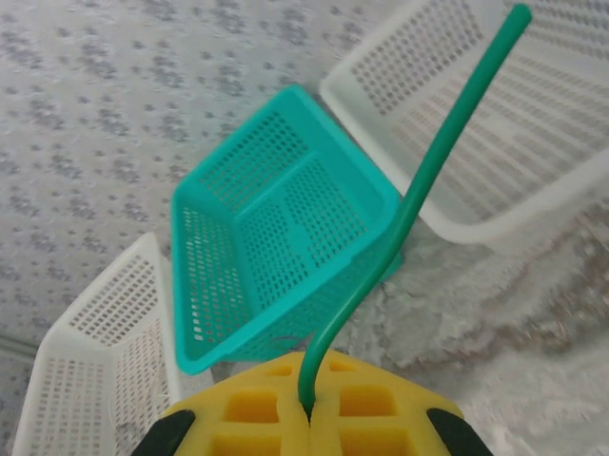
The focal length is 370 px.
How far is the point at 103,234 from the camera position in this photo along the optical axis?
0.683m

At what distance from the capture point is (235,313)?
45.8cm

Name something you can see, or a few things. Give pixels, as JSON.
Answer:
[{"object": "green cable", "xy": [419, 195]}]

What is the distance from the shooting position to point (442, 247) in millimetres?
374

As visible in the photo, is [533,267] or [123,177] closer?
[533,267]

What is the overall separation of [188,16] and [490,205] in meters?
0.427

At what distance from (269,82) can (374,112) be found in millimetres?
161

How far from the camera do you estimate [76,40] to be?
46.8 centimetres

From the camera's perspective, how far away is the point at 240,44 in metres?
0.503

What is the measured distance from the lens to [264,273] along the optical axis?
0.511 metres

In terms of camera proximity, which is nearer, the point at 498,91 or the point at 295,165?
the point at 498,91

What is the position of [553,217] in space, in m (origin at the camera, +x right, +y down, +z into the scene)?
(0.200, -0.009, 0.297)

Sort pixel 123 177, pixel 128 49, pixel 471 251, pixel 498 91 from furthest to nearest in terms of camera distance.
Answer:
pixel 123 177 → pixel 128 49 → pixel 498 91 → pixel 471 251

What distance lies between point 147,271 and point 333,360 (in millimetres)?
562

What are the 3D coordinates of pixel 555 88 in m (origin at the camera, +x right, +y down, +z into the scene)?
(0.264, -0.148, 0.389)

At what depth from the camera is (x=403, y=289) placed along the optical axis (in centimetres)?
37.5

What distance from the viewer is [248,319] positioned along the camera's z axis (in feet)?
1.525

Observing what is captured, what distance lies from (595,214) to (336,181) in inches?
11.76
